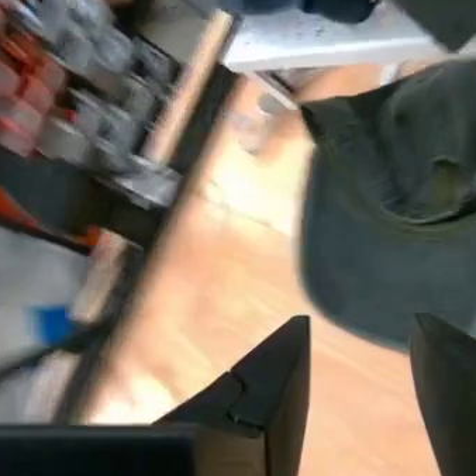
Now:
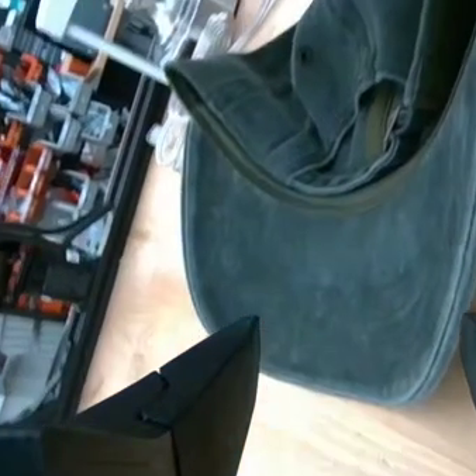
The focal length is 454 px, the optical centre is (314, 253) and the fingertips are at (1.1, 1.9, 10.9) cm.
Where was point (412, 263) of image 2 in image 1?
[458, 282]
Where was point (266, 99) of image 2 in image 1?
[363, 138]
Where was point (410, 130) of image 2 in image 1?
[472, 200]
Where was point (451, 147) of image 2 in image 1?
out of view
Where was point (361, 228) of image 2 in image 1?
[423, 250]
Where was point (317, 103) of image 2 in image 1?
[403, 155]
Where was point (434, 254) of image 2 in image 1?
out of view
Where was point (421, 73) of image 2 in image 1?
out of view
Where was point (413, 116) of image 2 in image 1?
out of view
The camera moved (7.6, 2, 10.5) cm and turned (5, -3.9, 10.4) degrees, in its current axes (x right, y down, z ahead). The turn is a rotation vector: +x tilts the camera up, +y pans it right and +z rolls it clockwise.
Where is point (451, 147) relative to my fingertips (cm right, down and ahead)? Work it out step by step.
Same point in image 1: out of view, so can't triangulate
Estimated depth: about 13.3 cm
Right of the camera = (x - centre x) * depth / focal length = (451 - 314) * 13.3 / 454 = 4.0 cm
Down from the camera = (y - centre y) * depth / focal length = (147 - 253) * 13.3 / 454 = -3.1 cm
Offset = (right, down, depth) - fingertips = (4.0, -3.1, 13.3) - (1.1, 1.9, 10.9) = (2.9, -5.0, 2.4) cm
Between the fingers? no
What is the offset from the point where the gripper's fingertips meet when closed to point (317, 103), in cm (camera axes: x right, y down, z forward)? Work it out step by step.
Same point in image 1: (403, 155)
Lens distortion: small
With the camera's turn undone = (403, 155) rotated by (-5, 3.9, -10.4) degrees = (418, 177)
Disparity in x = 418 - 317 = 101 px
Pixels from centre = 418 - 314 = 104 px
Depth = (focal length * move right - pixels from centre * move ahead) / disparity = (454 * 7.6 - 104 * 10.5) / 101 = (3450.4 - 1092) / 101 = 2358.4 / 101 = 23.4 cm
Right of the camera = (x - centre x) * depth / focal length = (317 - 314) * 23.4 / 454 = 0.2 cm
Down from the camera = (y - centre y) * depth / focal length = (103 - 253) * 23.4 / 454 = -7.7 cm
Offset = (right, down, depth) - fingertips = (0.2, -7.7, 23.4) - (1.1, 1.9, 10.9) = (-0.9, -9.6, 12.5) cm
Between the fingers? no
